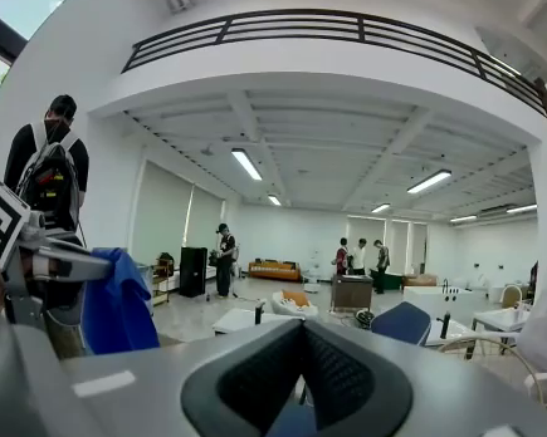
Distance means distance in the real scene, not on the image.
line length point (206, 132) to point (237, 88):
1.48 metres
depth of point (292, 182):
4.70 metres
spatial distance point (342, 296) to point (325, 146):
2.87 metres
